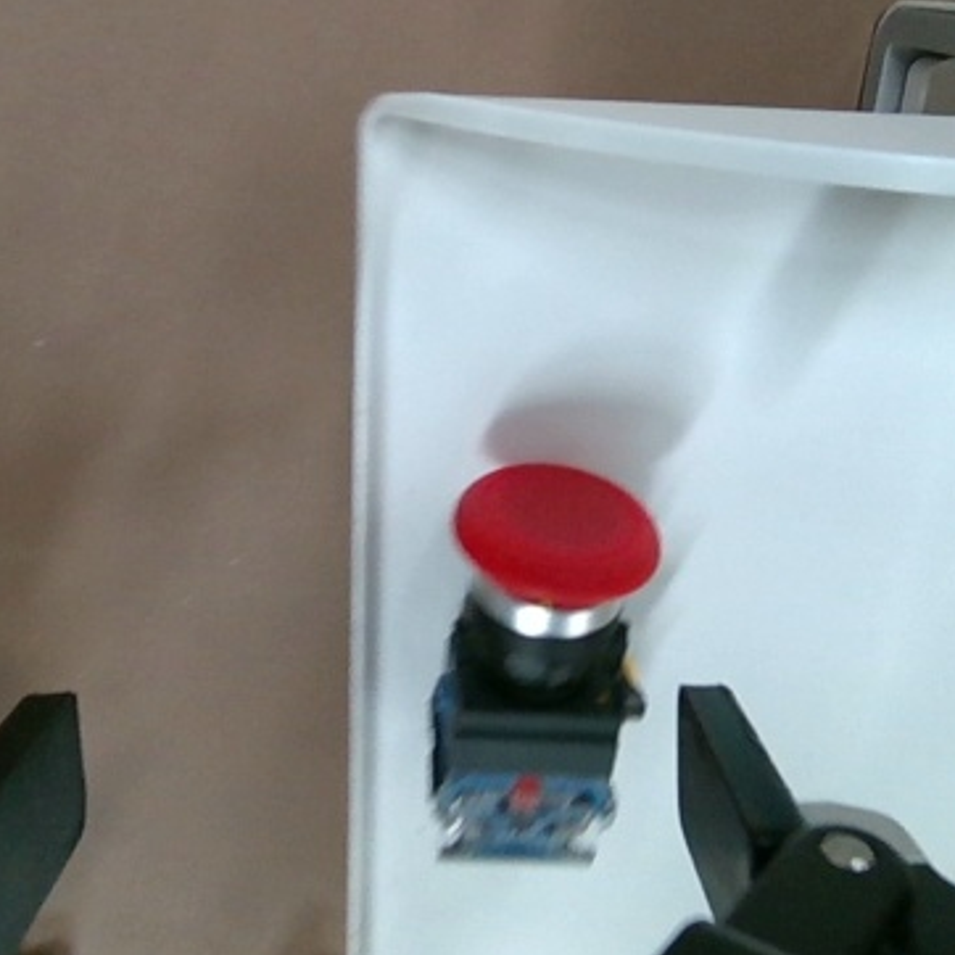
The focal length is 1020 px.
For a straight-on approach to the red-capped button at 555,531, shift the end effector 30 mm right and 24 mm up.
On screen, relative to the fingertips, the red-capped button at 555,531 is higher.
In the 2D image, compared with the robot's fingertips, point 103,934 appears lower.
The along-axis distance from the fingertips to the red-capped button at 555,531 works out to 18 mm.
